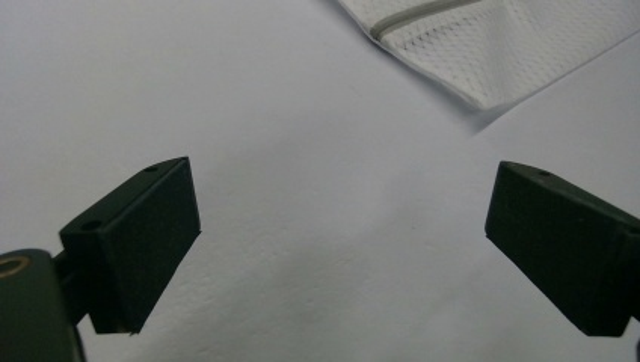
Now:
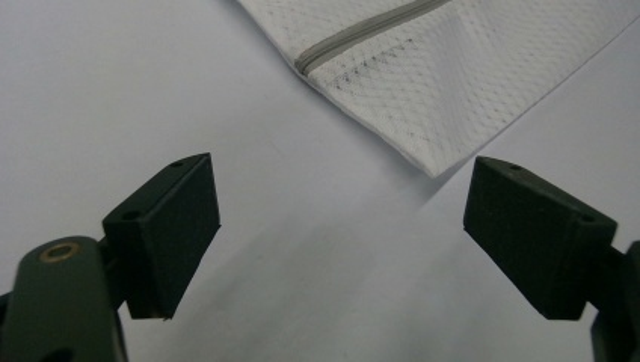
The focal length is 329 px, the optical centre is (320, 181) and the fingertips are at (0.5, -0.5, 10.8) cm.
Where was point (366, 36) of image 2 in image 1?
[428, 14]
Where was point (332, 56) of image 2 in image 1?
[401, 26]
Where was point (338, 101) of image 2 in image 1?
[405, 58]
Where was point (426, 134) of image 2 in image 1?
[479, 80]
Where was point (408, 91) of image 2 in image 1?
[463, 51]
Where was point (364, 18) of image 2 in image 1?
[427, 1]
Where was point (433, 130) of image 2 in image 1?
[485, 77]
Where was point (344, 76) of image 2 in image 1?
[410, 41]
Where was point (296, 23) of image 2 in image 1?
[372, 2]
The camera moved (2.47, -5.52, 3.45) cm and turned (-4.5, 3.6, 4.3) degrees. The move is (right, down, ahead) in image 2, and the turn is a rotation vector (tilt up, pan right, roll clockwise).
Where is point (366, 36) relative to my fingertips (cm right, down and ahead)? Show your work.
Same point in image 1: (428, 14)
Lens distortion: small
With the camera's turn undone = (428, 14) rotated by (4.5, -3.6, -4.3) degrees = (396, -24)
Disparity in y = -24 - 36 = -60 px
Pixels from centre = -24 - 181 = -205 px
Depth = (focal length × move down - pixels from centre × move ahead) / disparity = (329 × (-5.52) - (-205) × 3.45) / (-60) = (-1816.08 - (-707.25)) / (-60) = -1108.83 / (-60) = 18.5 cm
Right of the camera = (x - centre x) × depth / focal length = (366 - 320) × 18.5 / 329 = 2.6 cm
Down from the camera = (y - centre y) × depth / focal length = (36 - 181) × 18.5 / 329 = -8.2 cm
From the fingertips = (right, down, depth) - fingertips = (2.6, -8.2, 18.5) - (0.5, -0.5, 10.8) = (2.1, -7.7, 7.7) cm
Between the fingers? no
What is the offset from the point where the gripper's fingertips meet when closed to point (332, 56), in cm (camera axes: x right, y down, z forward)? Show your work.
Same point in image 1: (401, 26)
Lens distortion: small
With the camera's turn undone = (401, 26) rotated by (4.5, -3.6, -4.3) degrees = (369, -10)
Disparity in y = -10 - 56 = -66 px
Pixels from centre = -10 - 181 = -191 px
Depth = (focal length × move down - pixels from centre × move ahead) / disparity = (329 × (-5.52) - (-191) × 3.45) / (-66) = (-1816.08 - (-658.95)) / (-66) = -1157.13 / (-66) = 17.5 cm
Right of the camera = (x - centre x) × depth / focal length = (332 - 320) × 17.5 / 329 = 0.6 cm
Down from the camera = (y - centre y) × depth / focal length = (56 - 181) × 17.5 / 329 = -6.6 cm
From the fingertips = (right, down, depth) - fingertips = (0.6, -6.6, 17.5) - (0.5, -0.5, 10.8) = (0.1, -6.1, 6.7) cm
Between the fingers? no
